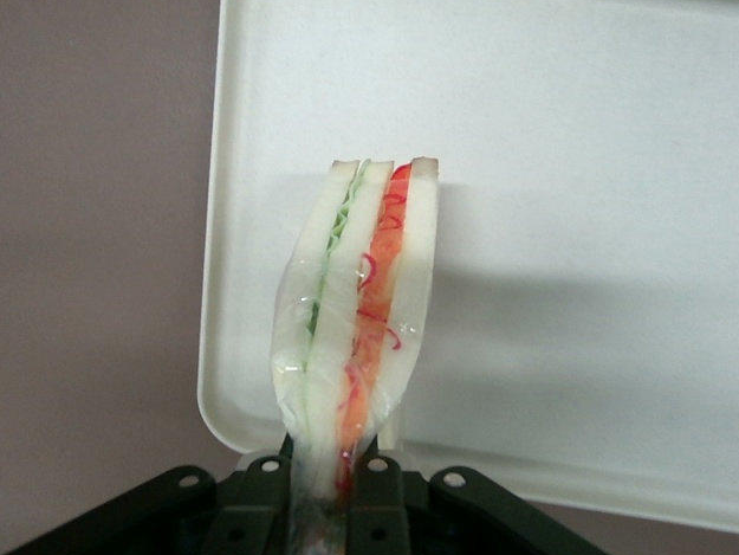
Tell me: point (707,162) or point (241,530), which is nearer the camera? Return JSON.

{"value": "point (241,530)"}

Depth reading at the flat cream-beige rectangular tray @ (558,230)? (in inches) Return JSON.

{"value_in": 9.2}

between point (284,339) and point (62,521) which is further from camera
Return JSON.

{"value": "point (62,521)"}

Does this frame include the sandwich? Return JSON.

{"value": true}

